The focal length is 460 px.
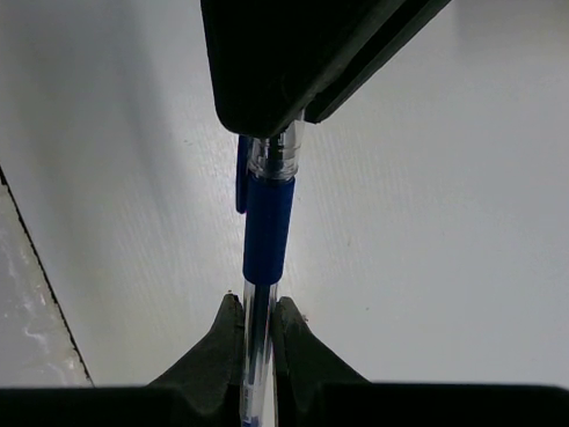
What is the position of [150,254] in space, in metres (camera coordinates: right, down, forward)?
(-0.102, 0.031, 0.342)

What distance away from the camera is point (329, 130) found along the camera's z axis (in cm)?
35.2

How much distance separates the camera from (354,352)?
40.6cm

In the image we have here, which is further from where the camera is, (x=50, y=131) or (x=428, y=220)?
(x=428, y=220)

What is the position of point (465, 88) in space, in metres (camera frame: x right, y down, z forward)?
(0.142, -0.098, 0.369)

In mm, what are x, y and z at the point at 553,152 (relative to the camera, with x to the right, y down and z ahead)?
(232, -53, 401)

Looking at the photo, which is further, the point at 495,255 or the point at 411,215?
the point at 495,255

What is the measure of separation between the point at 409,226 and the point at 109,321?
256 millimetres

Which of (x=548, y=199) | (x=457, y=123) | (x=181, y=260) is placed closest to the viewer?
(x=181, y=260)

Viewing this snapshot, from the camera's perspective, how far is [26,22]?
0.947 feet

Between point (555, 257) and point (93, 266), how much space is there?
16.09 inches

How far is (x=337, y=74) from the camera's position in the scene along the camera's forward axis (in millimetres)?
80

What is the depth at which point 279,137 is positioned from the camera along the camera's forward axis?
0.093 m

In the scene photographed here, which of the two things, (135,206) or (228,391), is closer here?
(228,391)

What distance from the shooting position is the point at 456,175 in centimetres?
38.5

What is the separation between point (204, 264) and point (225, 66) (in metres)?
0.285

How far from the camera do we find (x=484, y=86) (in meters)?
0.372

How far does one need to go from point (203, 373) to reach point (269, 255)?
0.035 metres

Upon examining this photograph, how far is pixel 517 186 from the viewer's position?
0.401 meters

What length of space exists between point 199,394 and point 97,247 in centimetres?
29.1

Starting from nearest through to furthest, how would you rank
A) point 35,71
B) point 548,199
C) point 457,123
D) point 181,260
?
1. point 35,71
2. point 181,260
3. point 457,123
4. point 548,199

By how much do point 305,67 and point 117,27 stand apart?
0.274m

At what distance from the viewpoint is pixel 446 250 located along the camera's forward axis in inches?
15.79
